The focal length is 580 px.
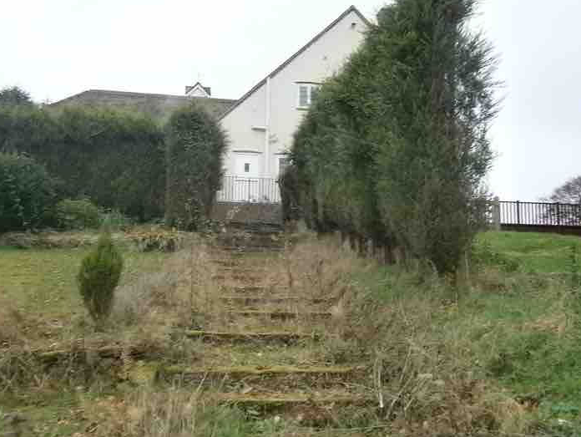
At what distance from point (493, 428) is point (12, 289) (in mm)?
6443

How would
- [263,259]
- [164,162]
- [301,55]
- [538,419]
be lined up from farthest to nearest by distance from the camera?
[301,55], [164,162], [263,259], [538,419]

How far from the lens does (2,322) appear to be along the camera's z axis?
5.19 metres

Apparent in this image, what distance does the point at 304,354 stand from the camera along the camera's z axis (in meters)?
5.67

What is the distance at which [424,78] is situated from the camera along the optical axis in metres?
7.29

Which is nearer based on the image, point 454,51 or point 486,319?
point 486,319

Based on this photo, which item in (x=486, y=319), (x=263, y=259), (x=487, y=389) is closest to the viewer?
(x=487, y=389)

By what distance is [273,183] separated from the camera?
22635 mm

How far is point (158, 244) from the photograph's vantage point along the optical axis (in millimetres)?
12005

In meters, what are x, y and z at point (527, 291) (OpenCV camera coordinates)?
(2.63, 0.81, 6.35)

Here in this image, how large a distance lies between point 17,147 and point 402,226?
1317cm

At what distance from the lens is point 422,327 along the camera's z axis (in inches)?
217

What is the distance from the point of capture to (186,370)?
5029 mm

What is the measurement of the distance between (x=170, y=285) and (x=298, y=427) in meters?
3.94

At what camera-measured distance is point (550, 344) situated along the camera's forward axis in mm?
4689

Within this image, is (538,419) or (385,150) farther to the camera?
(385,150)

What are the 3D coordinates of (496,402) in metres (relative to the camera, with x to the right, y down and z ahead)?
(1.37, 1.22, 3.80)

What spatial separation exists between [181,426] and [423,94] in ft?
16.7

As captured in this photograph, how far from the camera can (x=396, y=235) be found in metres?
7.51

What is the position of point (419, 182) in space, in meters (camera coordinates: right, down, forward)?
(1.54, -0.43, 6.89)

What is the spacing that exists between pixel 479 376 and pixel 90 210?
12.0 meters

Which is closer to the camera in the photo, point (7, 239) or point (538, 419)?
point (538, 419)

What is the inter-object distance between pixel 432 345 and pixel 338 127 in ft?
17.7
